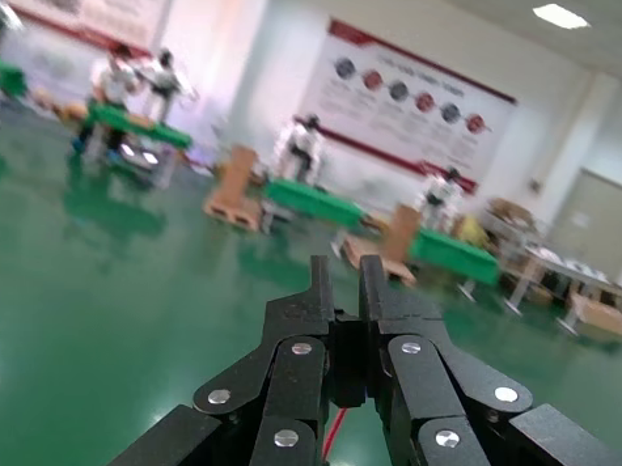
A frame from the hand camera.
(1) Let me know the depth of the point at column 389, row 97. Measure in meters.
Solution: 8.867 meters
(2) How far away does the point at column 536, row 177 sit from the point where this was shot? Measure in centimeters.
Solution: 965.3 centimeters
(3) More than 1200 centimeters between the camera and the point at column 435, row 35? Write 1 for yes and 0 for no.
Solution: 0
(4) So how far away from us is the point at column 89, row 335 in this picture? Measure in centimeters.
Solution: 320.7 centimeters
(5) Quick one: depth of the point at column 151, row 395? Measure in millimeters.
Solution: 2896 millimeters
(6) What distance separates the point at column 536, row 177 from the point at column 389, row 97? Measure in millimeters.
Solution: 2927 millimeters
